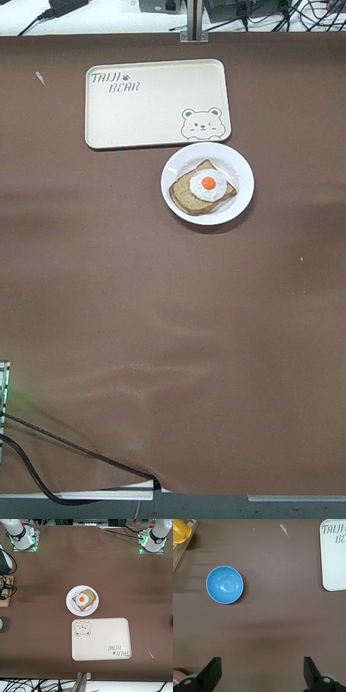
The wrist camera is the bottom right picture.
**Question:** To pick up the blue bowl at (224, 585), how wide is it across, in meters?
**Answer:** The width across the blue bowl at (224, 585) works out to 0.13 m.

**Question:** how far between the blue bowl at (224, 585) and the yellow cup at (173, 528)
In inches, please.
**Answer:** A straight line from the blue bowl at (224, 585) to the yellow cup at (173, 528) would be 9 in long.

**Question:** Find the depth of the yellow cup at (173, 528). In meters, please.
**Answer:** The yellow cup at (173, 528) lies at roughly 0.43 m from the camera.

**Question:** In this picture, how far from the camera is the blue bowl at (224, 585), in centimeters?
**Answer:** The estimated depth of the blue bowl at (224, 585) from the camera is 54 cm.

